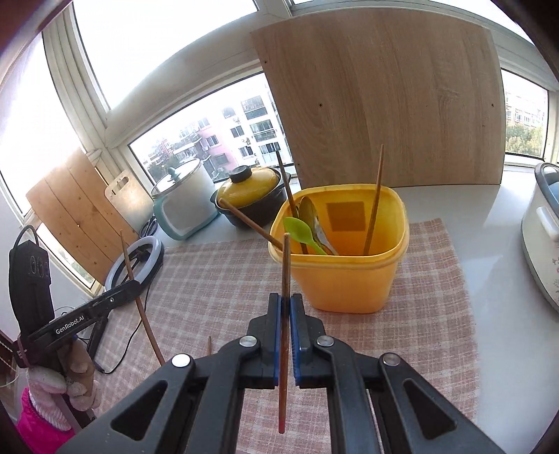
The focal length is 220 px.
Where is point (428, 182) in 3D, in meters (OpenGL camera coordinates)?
(0.342, 0.142, -0.402)

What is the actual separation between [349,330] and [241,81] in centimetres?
59.3

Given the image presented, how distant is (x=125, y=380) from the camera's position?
0.295m

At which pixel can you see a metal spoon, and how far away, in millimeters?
(311, 213), 276 millimeters

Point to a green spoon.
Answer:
(297, 231)

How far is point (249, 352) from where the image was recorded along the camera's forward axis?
0.240ft

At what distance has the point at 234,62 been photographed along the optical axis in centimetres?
34.5

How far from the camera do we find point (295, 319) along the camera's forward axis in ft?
0.311

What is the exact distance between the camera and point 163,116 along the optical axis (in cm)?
49.4

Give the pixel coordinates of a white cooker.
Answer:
(542, 238)

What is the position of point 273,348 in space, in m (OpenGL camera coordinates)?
(-0.003, -0.041, -0.077)

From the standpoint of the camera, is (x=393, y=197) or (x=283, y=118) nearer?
(x=393, y=197)

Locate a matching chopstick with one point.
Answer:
(285, 265)

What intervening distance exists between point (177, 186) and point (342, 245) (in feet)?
1.333

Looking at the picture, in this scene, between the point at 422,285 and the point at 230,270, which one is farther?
the point at 230,270

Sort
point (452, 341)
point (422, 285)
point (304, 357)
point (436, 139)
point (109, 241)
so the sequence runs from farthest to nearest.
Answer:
point (109, 241)
point (436, 139)
point (422, 285)
point (452, 341)
point (304, 357)

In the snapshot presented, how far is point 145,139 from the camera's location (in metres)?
0.596

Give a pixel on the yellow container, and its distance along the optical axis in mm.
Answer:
(349, 283), 209 mm

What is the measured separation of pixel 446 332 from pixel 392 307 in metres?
0.093

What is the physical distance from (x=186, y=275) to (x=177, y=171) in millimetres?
304

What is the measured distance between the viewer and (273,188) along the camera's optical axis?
0.444m

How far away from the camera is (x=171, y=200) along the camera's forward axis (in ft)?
1.570
